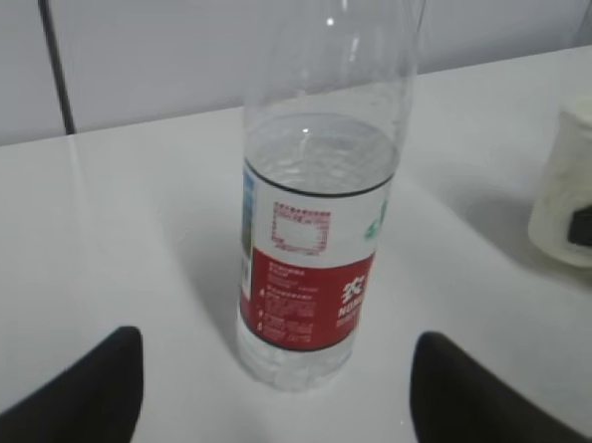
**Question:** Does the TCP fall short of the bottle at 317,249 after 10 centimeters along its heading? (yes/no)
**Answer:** No.

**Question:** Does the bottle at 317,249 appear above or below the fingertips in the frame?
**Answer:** Above.

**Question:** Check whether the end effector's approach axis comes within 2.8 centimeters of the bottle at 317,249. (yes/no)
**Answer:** Yes.

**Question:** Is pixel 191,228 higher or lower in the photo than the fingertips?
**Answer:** Higher.

